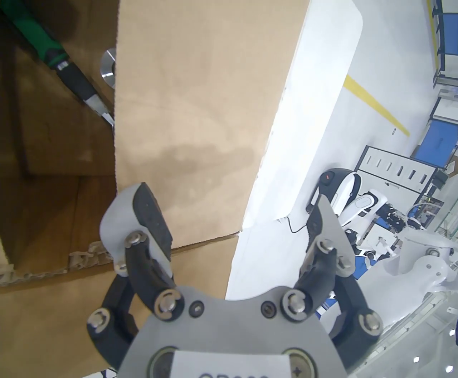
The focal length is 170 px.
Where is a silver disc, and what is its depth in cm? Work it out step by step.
Pixel: (106, 68)
Edge pixels: (107, 84), (108, 49)
Size in pixels = √((108 − 107)² + (84 − 49)²) = 35 px
Real size ≈ 3.1 cm
Distance = focal length × real size ÷ size in pixels = 170 × 3.1 ÷ 35 = 15.1 cm
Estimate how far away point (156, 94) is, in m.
0.095
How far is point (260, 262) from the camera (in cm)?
216.3
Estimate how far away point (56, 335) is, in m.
0.112
